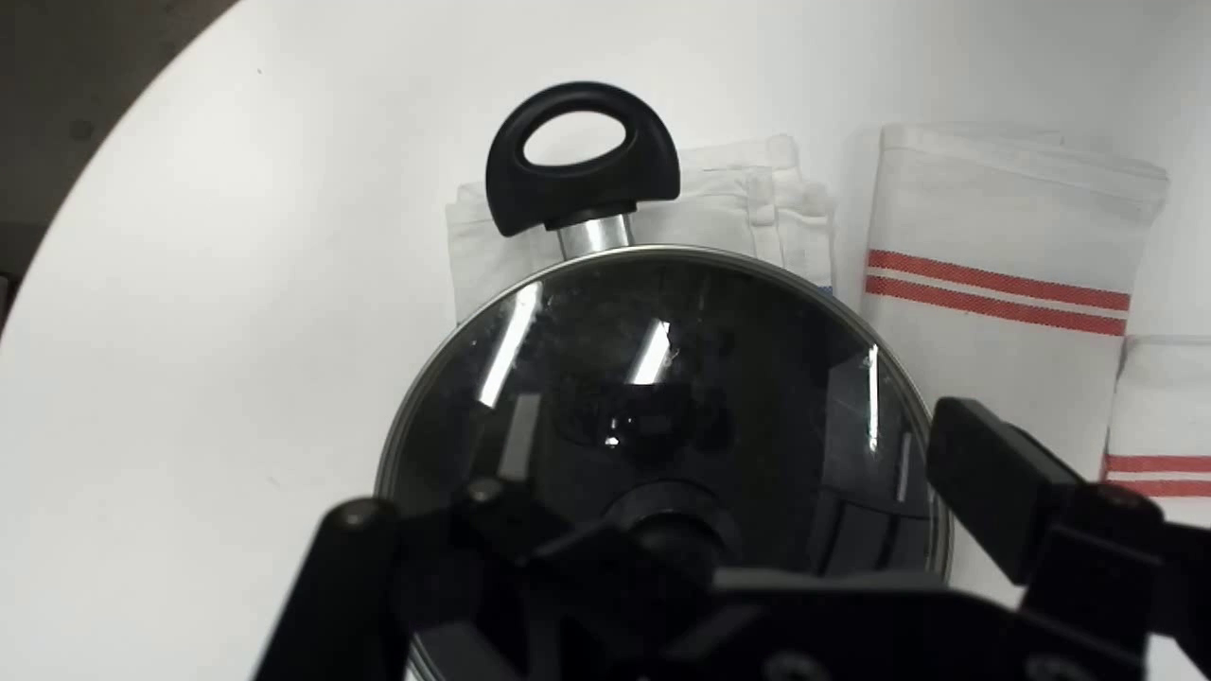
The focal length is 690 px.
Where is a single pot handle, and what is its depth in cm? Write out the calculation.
Location: (587, 190)
Opposite edges: (486, 173), (668, 131)
Size in pixels = sqrt((668 - 486)^2 + (173 - 131)^2) = 187 px
Actual size: about 7.9 cm
Depth = focal length * actual size / size in pixels = 690 * 7.9 / 187 = 29.1 cm
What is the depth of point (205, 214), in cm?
41.0
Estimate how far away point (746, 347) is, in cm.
29.8
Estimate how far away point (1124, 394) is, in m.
0.402
